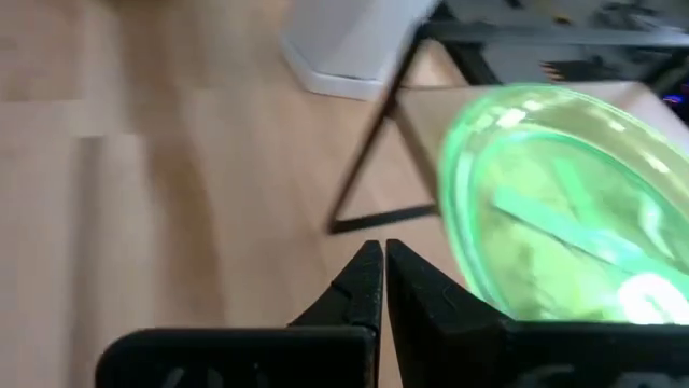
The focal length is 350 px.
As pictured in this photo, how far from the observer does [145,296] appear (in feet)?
0.711

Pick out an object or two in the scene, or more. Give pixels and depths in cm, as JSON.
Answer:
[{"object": "green plate", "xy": [560, 205], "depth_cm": 13.9}]

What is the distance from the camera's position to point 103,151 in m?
0.257

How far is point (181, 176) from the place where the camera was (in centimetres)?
26.4

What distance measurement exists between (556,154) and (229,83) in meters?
0.278

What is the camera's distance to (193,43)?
336 millimetres

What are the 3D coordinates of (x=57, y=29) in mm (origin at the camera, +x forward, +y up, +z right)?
(300, 143, -255)

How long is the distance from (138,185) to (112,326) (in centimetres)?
9.7

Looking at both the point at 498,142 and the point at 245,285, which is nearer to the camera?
the point at 498,142

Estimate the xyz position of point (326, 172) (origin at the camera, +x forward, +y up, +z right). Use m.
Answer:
(0.302, 0.019, -0.022)

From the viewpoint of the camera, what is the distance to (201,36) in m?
0.344

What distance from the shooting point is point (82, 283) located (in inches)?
8.29

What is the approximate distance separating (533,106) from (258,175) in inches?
7.97

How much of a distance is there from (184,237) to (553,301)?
8.76 inches

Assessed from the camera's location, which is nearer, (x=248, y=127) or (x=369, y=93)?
(x=248, y=127)

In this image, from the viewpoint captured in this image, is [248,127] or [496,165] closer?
[496,165]

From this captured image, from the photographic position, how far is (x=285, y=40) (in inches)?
13.42

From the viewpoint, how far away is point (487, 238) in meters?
0.126
